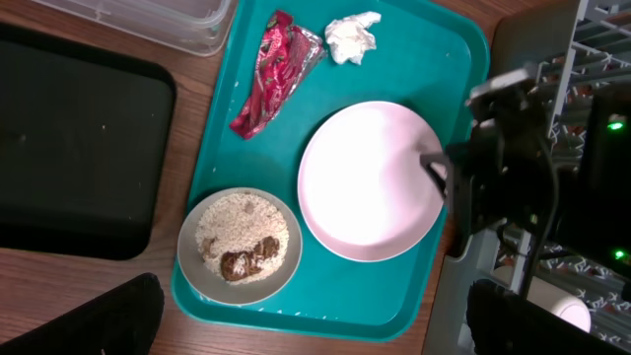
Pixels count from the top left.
**Question:** tool tip to the red wrapper located at (x=273, y=73), in tool frame
(in cm) Answer in a sentence.
**Answer:** Shift 4.4 centimetres to the left, 2.4 centimetres up and 27.2 centimetres forward.

**Question:** How far do the arm's fingertips sit from the black tray located at (x=80, y=148)? (in cm) Answer in a sentence.
**Answer:** It's 32.2 centimetres.

**Question:** What's the spacing between the jaw tips and the pale pink plate located at (x=372, y=181)? (in cm) Tell me briefly.
**Answer:** Something like 30.0 centimetres.

